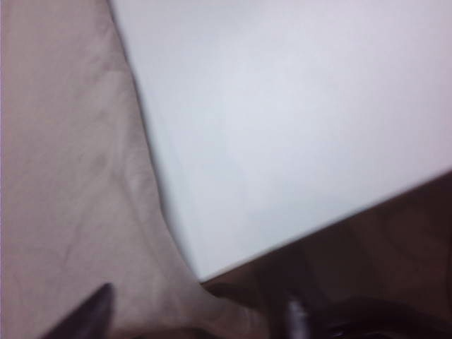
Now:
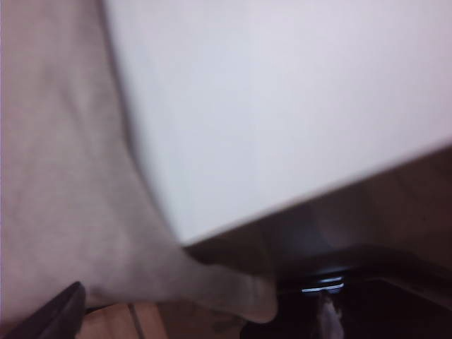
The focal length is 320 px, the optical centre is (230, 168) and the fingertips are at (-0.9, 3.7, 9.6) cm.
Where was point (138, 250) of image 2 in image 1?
[167, 286]
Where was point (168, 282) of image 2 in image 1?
[190, 310]
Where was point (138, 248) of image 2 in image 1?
[167, 285]
